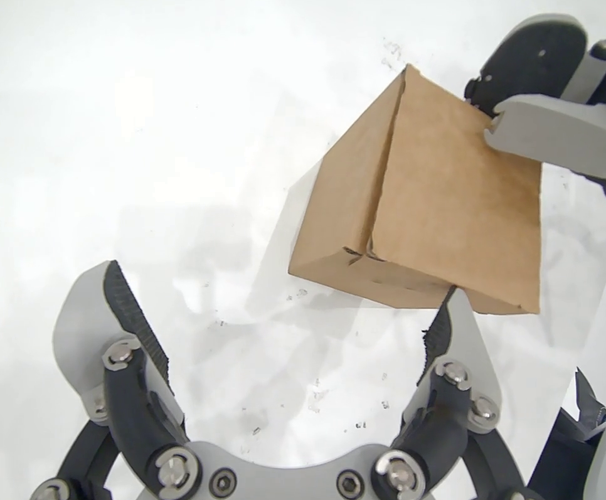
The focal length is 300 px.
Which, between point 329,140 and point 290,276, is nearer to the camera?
point 290,276

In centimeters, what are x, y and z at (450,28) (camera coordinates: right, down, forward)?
(12.1, -18.2, 25.7)

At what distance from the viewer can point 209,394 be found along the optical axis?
0.15m

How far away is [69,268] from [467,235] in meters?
0.18

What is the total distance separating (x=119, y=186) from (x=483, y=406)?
183 mm

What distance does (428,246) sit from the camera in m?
0.11

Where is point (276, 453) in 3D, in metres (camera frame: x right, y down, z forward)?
(-0.015, 0.117, 0.162)

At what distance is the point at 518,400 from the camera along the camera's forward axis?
224 millimetres

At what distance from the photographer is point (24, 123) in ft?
0.48

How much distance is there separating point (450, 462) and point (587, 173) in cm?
11.9

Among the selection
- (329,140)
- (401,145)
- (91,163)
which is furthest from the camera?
(329,140)

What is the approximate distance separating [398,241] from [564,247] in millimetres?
248

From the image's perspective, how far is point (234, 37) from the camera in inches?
7.60

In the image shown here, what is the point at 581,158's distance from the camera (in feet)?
0.37

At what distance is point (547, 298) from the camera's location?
0.814 ft

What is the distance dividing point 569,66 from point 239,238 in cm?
17.0

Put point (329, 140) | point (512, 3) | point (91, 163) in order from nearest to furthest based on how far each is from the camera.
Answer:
point (91, 163), point (329, 140), point (512, 3)

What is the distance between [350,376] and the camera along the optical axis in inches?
7.21

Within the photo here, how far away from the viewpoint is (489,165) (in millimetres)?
133

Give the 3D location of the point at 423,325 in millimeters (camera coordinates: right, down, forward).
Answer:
(82, 51, 206)

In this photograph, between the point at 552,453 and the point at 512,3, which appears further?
the point at 552,453

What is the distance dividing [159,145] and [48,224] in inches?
2.80

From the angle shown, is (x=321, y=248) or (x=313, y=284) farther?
(x=313, y=284)
